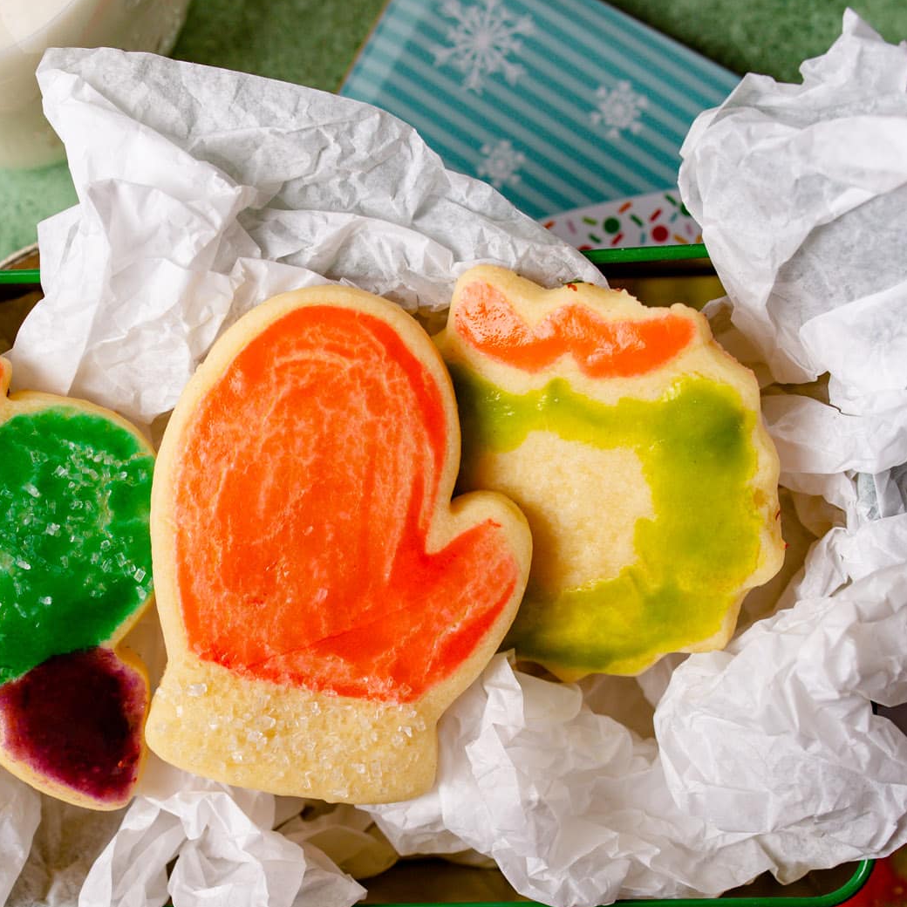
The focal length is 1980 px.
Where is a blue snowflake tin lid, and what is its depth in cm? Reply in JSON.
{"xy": [532, 78], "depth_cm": 41.3}
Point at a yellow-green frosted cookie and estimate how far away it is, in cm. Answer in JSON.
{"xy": [616, 468], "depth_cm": 33.0}
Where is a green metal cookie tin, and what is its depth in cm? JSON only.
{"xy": [449, 875], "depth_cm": 37.2}
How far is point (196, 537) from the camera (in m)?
0.325
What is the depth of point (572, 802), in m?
0.341
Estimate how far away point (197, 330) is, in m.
0.339
